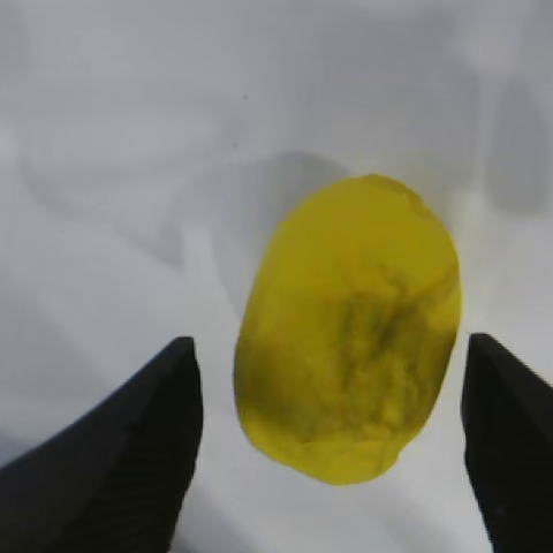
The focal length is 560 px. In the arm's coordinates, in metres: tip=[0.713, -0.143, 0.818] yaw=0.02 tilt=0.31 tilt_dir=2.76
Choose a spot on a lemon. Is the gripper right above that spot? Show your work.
Lemon: at (348, 347)
Spot straight below the gripper: (329, 374)
Error right in the picture ≈ 0.006 m
Error up in the picture ≈ 0.011 m
Picture right, in the arm's axes = (cos(yaw), sin(yaw)) = (cos(0.02), sin(0.02)) = (1.000, 0.020)
Picture up, in the arm's axes = (-sin(yaw), cos(yaw)) = (-0.020, 1.000)
Move = error right × picture right + error up × picture up = 0.006 × (1.000, 0.020) + 0.011 × (-0.020, 1.000) = (0.006, 0.011) m
New position = tip + move = (0.713, -0.143) + (0.006, 0.011) = (0.719, -0.132) m
Distance to move = √(0.006² + 0.011²) = 0.013 m
Lined up (within 0.02 m)? 0.013 < 0.02, so yes
